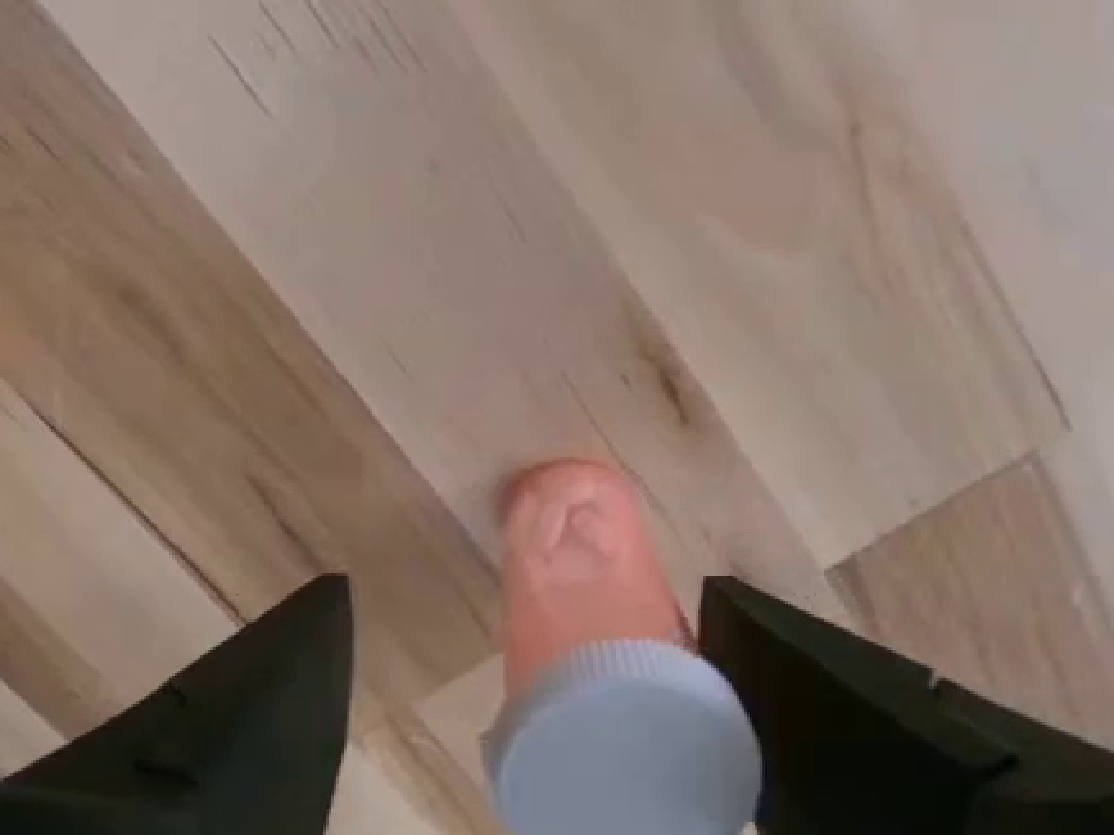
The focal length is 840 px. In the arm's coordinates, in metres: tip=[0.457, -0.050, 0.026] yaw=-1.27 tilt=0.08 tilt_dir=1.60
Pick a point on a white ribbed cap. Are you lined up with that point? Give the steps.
White ribbed cap: pixel (625, 761)
Going straight down, the gripper lands at: (537, 607)
Offset right in the image ≈ 0.007 m
Offset up in the image ≈ 0.000 m
Image right, in the arm's axes = (cos(yaw), sin(yaw)) = (cos(-1.27), sin(-1.27)) = (0.296, -0.955)
Image up, in the arm's axes = (-sin(yaw), cos(yaw)) = (0.955, 0.296)
Move = offset right × image right + offset up × image up = 0.007 × (0.296, -0.955) + 0.000 × (0.955, 0.296) = (0.002, -0.007) m
New position = tip + move = (0.457, -0.050) + (0.002, -0.007) = (0.459, -0.057) m
Distance to move = √(0.002² + (-0.007)²) = 0.007 m
Lined up (within 0.02 m)? 0.007 < 0.02, so yes
